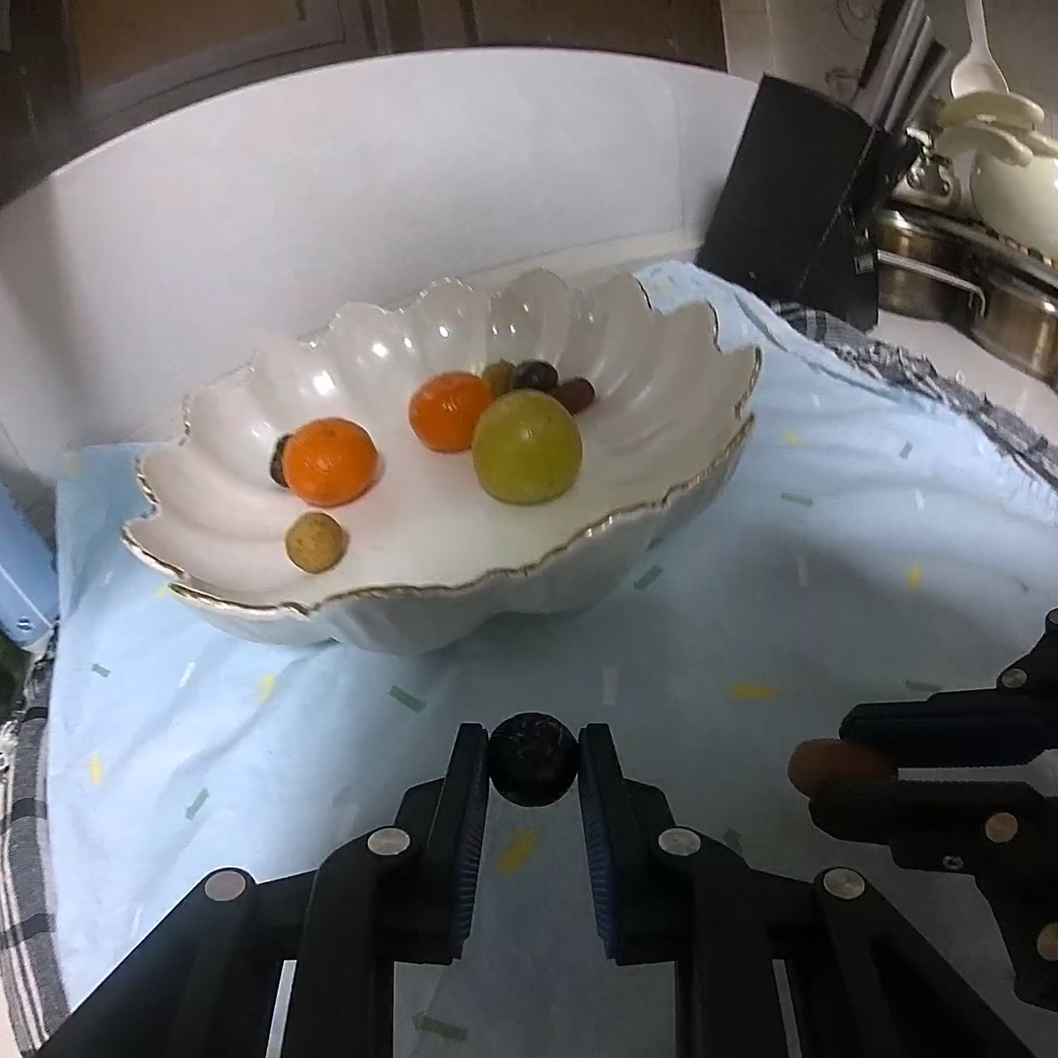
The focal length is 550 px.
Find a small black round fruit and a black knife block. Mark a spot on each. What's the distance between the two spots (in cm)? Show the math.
Small black round fruit: at (535, 768), depth ≈ 11.7 cm
Black knife block: at (796, 195), depth ≈ 31.0 cm
Offset in the image plane ≈ 42.3 cm
Depth offset = 31.0 − 11.7 = 19.3 cm
Straight-line distance = √(offset in the image plane² + depth offset²) = √(42.3² + 19.3²) = 46.5 cm
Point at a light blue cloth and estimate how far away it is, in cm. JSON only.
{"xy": [805, 576], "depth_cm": 20.3}
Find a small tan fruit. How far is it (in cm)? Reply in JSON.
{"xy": [316, 542], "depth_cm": 21.9}
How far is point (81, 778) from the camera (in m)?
0.169
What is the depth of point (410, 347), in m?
0.317
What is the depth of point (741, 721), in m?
0.168
